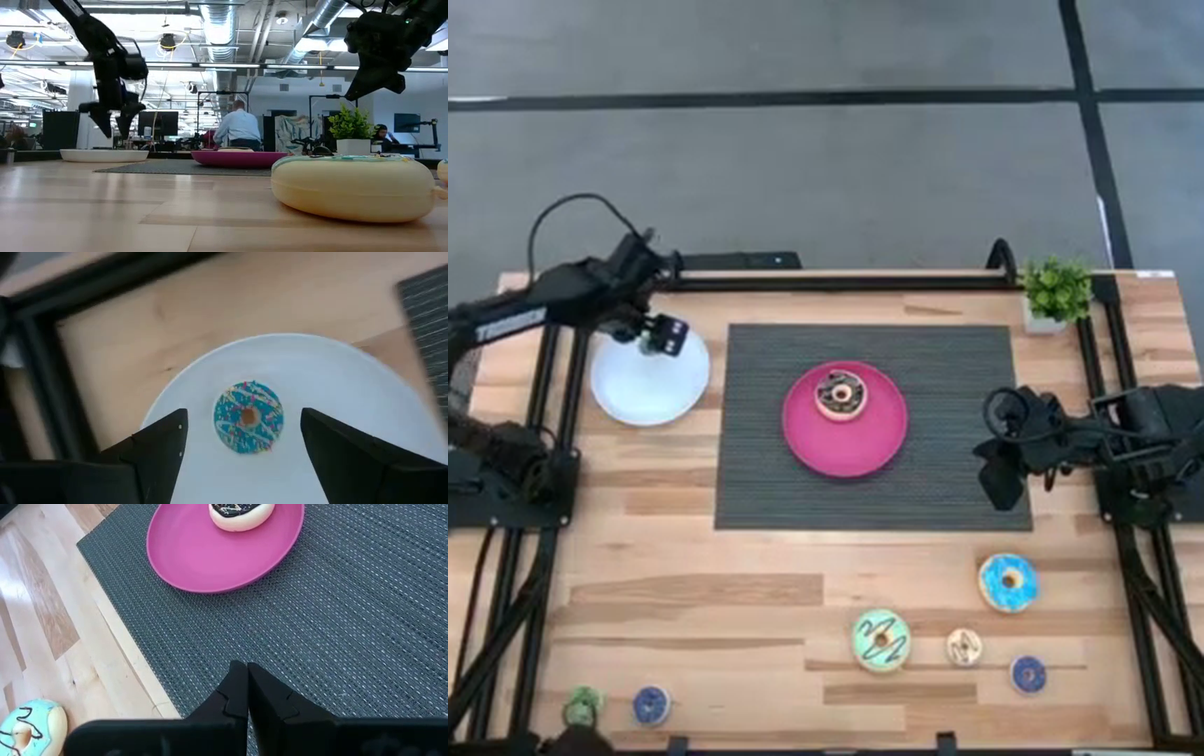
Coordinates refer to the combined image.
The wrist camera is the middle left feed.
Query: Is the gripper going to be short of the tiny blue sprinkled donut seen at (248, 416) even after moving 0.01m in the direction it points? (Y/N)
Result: Y
